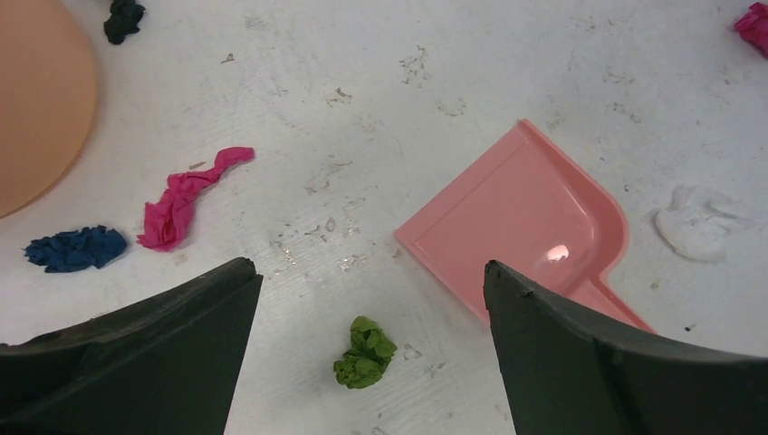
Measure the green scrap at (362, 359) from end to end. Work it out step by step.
Physical span ~ 4.5 cm
Edge pixels: (348, 388), (379, 327)
Span in the image = sqrt((379 - 348)**2 + (388 - 327)**2) = 68 px
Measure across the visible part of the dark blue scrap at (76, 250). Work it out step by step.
Physical span ~ 2.9 cm
Edge pixels: (73, 230), (79, 270)
Span in the image = sqrt((79 - 73)**2 + (270 - 230)**2) = 40 px
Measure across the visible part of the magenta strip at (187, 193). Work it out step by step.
Physical span ~ 9.1 cm
Edge pixels: (144, 246), (227, 147)
Span in the image = sqrt((227 - 144)**2 + (246 - 147)**2) = 129 px
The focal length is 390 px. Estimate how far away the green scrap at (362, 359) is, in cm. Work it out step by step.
Depth = focal length * physical span / span in the image = 390 * 4.5 / 68 = 25.8 cm
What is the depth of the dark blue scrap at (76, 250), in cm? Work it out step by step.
Depth = focal length * physical span / span in the image = 390 * 2.9 / 40 = 28.3 cm
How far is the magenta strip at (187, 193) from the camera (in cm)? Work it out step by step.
Depth = focal length * physical span / span in the image = 390 * 9.1 / 129 = 27.5 cm
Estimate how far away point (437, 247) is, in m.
0.30
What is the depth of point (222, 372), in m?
0.12
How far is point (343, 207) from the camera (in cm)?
30.3
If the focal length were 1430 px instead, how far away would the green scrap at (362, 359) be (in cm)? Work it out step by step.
Depth = focal length * physical span / span in the image = 1430 * 4.5 / 68 = 94.6 cm
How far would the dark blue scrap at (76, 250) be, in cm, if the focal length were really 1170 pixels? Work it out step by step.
Depth = focal length * physical span / span in the image = 1170 * 2.9 / 40 = 84.8 cm
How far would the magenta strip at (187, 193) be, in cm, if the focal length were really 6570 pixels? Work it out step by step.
Depth = focal length * physical span / span in the image = 6570 * 9.1 / 129 = 463.5 cm
